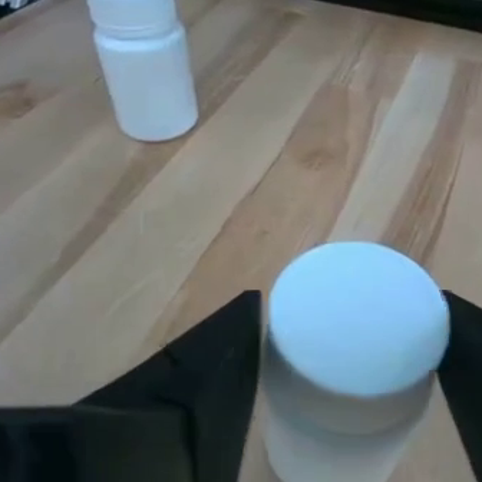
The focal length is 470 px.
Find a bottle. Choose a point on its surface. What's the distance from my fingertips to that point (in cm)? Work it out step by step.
Where the fingertips would meet: pixel (355, 316), depth: about 10.9 cm
Bottle: pixel (139, 36), depth: about 19.8 cm
Ahead = object depth - fingertip depth = 19.8 - 10.9 = 8.9 cm
Right of the fingertips: about -8.3 cm
Down from the fingertips: about -10.4 cm
Total distance = sqrt(ahead^2 + right^2 + down^2) = sqrt(8.9^2 + (-8.3)^2 + (-10.4)^2) = 16.0 cm
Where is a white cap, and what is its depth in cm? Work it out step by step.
Pixel: (131, 3)
Edges: (89, 5), (174, 5)
Size in pixels = 174 - 89 = 85 px
True size: about 3.4 cm
Distance from the camera = focal length * true size / size in pixels = 470 * 3.4 / 85 = 18.8 cm
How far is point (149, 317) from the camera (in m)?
0.17
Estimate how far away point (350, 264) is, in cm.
10.2
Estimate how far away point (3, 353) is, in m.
0.16
